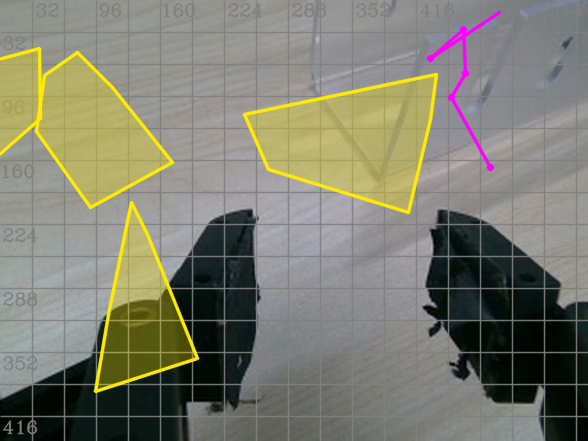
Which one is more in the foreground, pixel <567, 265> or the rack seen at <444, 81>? the rack seen at <444, 81>
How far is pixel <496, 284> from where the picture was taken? 7.5 cm
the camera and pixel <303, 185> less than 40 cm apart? yes
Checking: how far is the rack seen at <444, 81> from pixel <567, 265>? 9.1 cm
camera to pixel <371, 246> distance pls 16.8 cm
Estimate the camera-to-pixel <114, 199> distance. 17.4 cm
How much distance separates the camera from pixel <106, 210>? 17.2 cm
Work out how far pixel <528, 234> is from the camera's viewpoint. 17.3 cm
